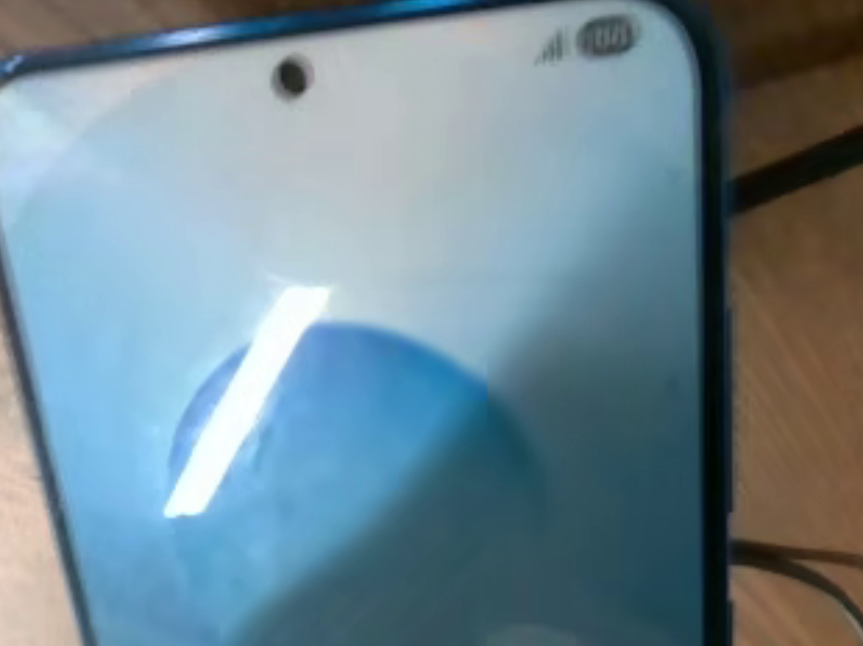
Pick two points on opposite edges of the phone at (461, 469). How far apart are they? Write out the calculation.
True size ≈ 6.2 cm
Edge pixels: (45, 479), (726, 464)
Size in the image = √((726 - 45)² + (479 - 464)²) = 681 px
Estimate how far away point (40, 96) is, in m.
0.070
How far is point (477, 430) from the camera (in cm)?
7.6
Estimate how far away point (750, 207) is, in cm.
13.0
